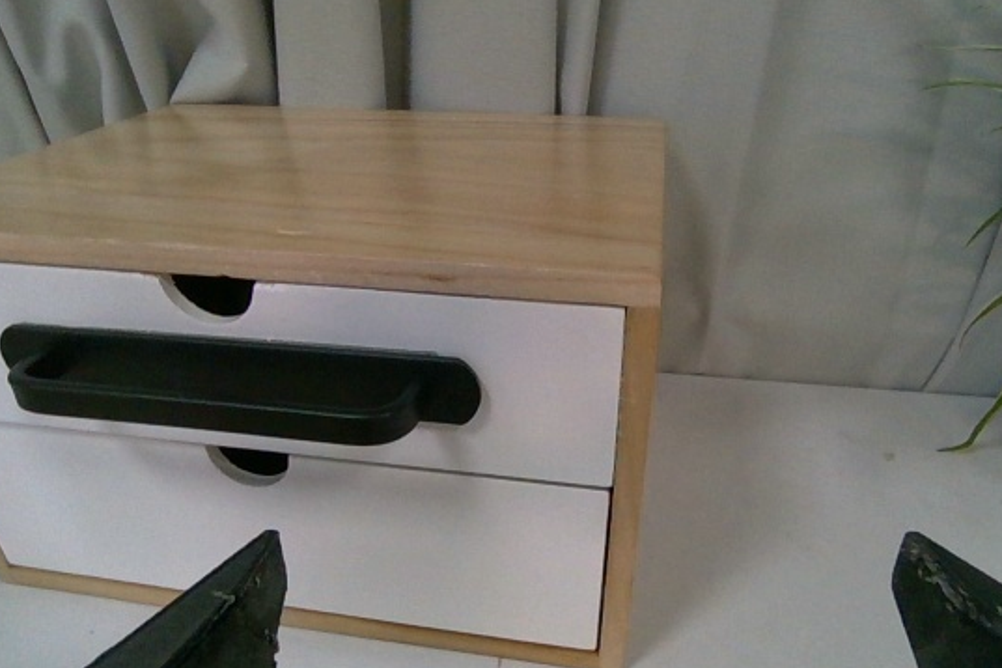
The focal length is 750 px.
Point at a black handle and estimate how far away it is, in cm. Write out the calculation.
Location: (236, 383)
Opposite edges: (9, 369), (478, 406)
Size in pixels = sqrt((478 - 9)^2 + (406 - 369)^2) = 470 px
Real size ≈ 18.6 cm
Depth = focal length * real size / size in pixels = 750 * 18.6 / 470 = 29.7 cm
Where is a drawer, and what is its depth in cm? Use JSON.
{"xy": [542, 383], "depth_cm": 27.8}
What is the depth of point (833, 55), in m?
0.47
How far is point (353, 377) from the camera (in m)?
0.28
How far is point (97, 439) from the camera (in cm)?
33.9
